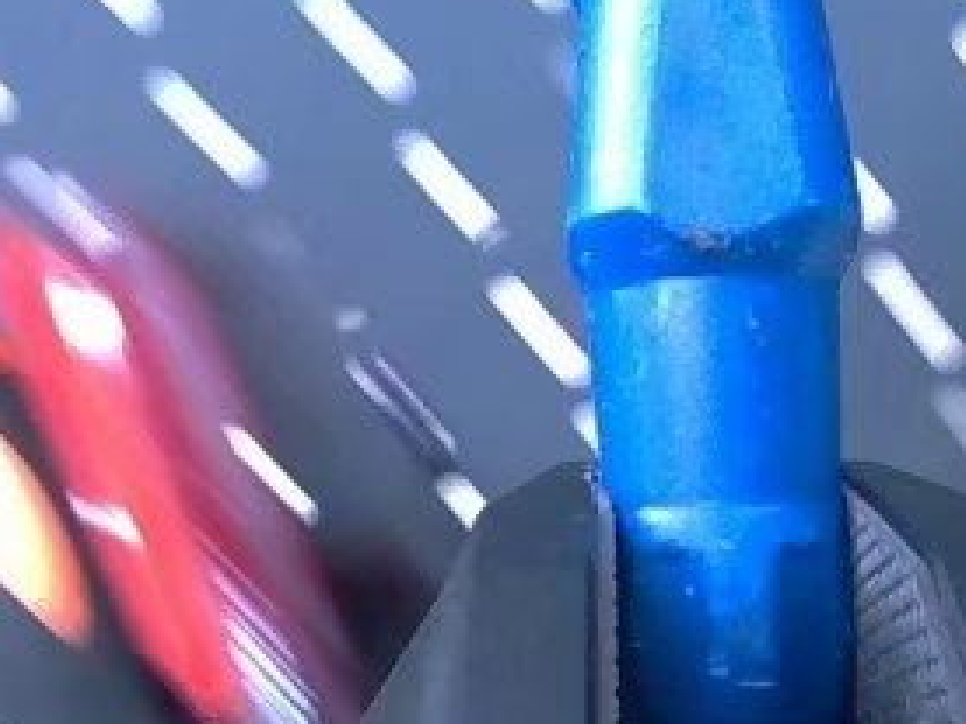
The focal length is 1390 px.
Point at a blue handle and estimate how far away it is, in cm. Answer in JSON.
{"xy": [708, 414], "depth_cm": 8.8}
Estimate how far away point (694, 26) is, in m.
0.09
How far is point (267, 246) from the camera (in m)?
0.18
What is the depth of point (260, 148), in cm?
17.3
